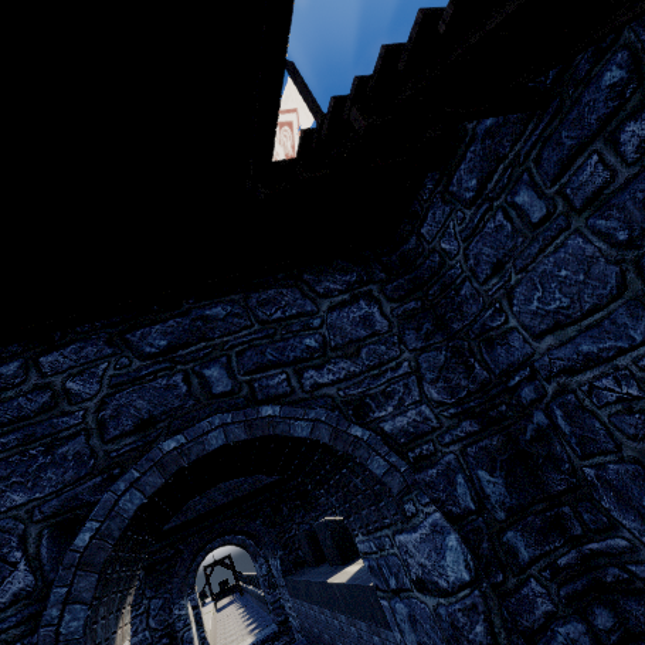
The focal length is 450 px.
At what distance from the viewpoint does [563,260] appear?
3.83m

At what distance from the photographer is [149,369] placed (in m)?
4.69

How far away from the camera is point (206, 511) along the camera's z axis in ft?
47.7

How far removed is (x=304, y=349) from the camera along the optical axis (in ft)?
16.8

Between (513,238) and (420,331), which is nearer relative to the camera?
(513,238)

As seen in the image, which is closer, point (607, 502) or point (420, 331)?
point (607, 502)

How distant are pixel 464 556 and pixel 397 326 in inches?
97.7

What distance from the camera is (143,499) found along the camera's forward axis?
4.07 meters

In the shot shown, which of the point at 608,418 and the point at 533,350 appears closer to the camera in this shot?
the point at 608,418

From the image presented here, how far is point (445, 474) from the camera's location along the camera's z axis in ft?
15.7

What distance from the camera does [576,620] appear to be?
14.4ft

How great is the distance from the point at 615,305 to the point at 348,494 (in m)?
3.60

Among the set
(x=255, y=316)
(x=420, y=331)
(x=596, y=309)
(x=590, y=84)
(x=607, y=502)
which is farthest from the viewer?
(x=420, y=331)

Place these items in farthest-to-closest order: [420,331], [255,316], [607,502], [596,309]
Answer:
[420,331] → [255,316] → [607,502] → [596,309]

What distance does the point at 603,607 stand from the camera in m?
4.40

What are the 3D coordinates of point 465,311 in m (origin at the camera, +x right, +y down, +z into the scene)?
(1.67, -0.14, 5.22)

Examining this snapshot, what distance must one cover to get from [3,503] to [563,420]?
199 inches

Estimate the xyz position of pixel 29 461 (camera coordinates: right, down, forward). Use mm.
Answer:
(-2559, 1204, 4128)

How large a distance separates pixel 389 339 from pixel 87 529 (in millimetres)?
3460

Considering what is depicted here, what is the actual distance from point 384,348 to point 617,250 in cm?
263

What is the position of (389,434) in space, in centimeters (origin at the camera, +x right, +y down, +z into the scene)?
(71, 118, 486)

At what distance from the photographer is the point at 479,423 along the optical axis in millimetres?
5091

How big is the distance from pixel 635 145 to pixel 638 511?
3052 millimetres
